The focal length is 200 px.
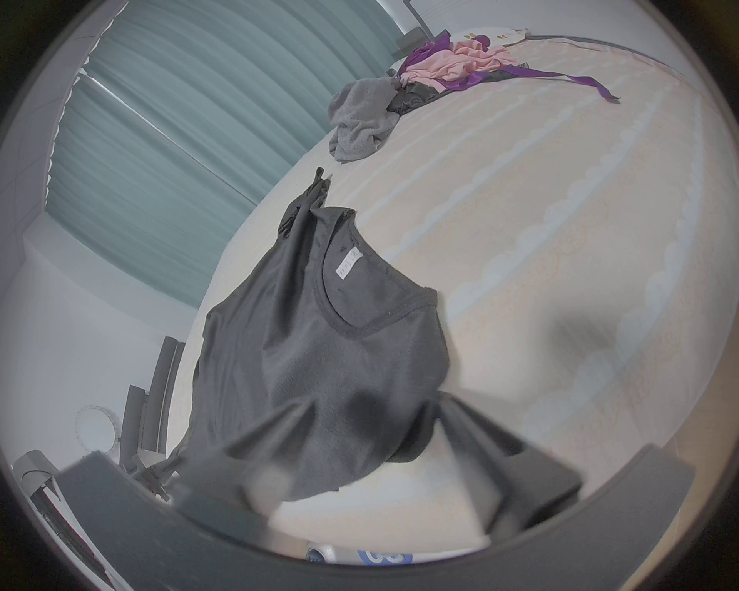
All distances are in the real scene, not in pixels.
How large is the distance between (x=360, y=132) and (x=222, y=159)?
1.515m

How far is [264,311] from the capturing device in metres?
0.267

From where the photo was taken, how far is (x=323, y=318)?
0.175 m

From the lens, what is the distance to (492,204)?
12.7 centimetres

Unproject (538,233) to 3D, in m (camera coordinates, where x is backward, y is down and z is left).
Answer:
(-0.098, -0.039, -0.105)

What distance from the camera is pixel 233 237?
3.902ft

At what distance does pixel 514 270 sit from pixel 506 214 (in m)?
0.046

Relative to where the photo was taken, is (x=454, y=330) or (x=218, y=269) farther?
(x=218, y=269)

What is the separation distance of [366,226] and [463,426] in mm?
197

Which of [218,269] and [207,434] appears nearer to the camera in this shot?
[207,434]

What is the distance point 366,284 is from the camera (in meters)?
0.167

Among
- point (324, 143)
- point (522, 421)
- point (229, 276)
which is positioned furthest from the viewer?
point (324, 143)

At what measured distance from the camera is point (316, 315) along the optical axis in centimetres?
18.4

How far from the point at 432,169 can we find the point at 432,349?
0.190m

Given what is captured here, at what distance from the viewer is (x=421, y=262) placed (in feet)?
0.474

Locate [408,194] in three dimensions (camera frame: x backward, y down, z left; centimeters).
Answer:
(-19.2, -10.6, -4.0)

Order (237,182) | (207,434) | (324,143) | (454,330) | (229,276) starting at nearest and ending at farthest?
(454,330), (207,434), (229,276), (324,143), (237,182)

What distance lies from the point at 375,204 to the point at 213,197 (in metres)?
1.777

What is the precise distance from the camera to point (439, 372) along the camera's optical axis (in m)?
0.099

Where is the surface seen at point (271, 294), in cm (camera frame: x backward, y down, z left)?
(-27.3, -0.2, 14.3)

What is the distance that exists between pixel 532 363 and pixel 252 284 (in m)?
0.406

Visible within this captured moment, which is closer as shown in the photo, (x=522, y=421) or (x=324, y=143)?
(x=522, y=421)

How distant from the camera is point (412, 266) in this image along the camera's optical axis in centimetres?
14.8
